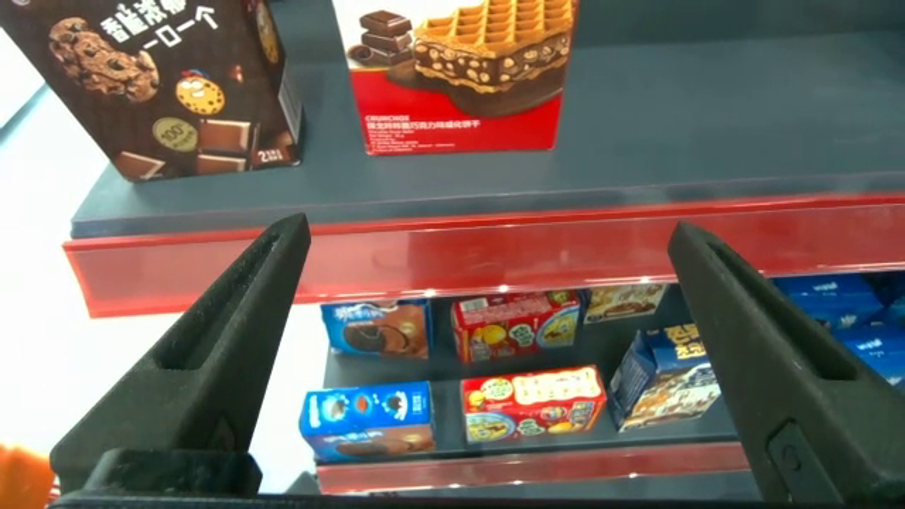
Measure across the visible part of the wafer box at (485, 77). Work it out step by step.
True size ≈ 8.8 cm
Edges: (351, 77), (564, 77)
Apparent size = 564 − 351 = 213 px
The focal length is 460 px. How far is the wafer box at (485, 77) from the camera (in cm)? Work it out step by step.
Distance from the camera = focal length × true size ÷ apparent size = 460 × 8.8 ÷ 213 = 19.0 cm
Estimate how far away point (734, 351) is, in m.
0.097
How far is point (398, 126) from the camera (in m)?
0.205
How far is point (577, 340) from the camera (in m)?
0.546
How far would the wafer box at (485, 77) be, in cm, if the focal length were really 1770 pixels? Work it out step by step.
Distance from the camera = focal length × true size ÷ apparent size = 1770 × 8.8 ÷ 213 = 73.1 cm
